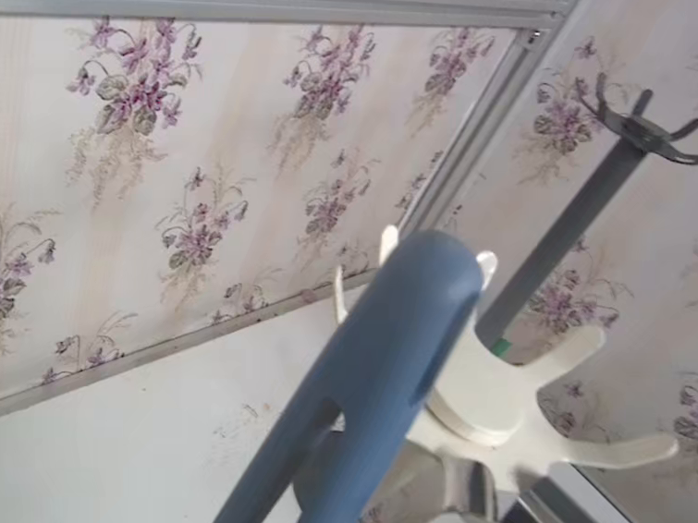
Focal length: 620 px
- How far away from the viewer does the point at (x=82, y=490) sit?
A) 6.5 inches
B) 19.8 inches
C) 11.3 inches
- B)
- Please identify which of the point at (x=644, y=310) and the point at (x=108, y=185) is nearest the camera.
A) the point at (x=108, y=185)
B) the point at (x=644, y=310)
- A)
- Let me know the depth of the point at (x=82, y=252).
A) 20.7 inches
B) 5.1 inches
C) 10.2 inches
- A)
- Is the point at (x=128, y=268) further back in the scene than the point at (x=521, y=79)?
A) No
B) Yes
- A)
